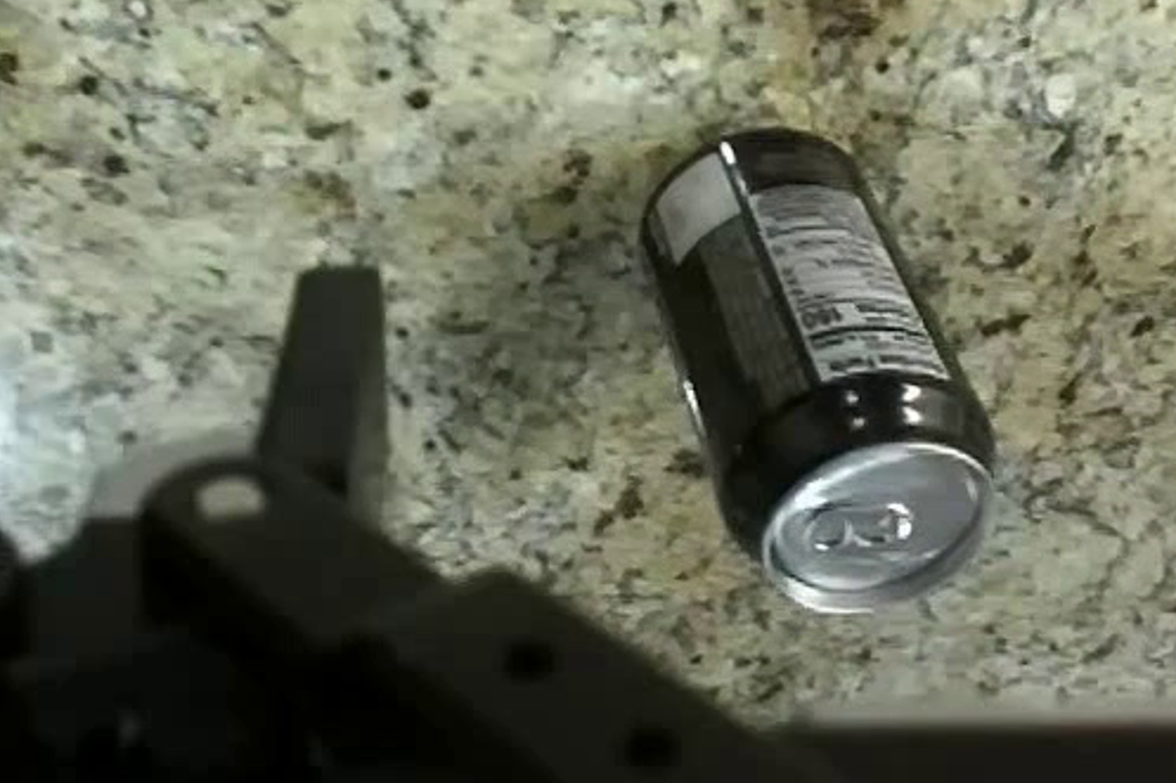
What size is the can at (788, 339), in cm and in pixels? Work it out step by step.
Physical span ≈ 12.3 cm
Edges: (694, 158), (920, 592)
Apparent span = √((920 − 694)² + (592 − 158)²) = 489 px
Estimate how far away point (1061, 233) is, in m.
0.517
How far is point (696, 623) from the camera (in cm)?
59.4
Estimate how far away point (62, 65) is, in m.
0.423
